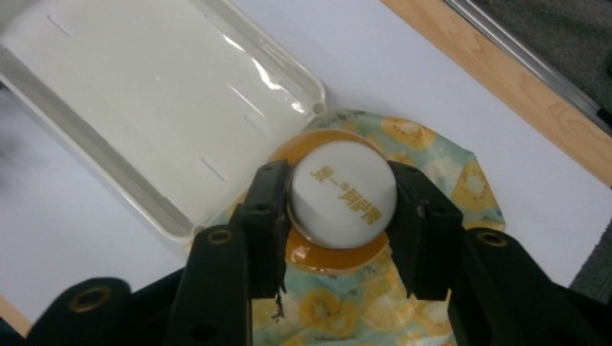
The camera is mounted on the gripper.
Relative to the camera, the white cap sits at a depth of 3.6 in.
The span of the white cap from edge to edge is 1.2 in.
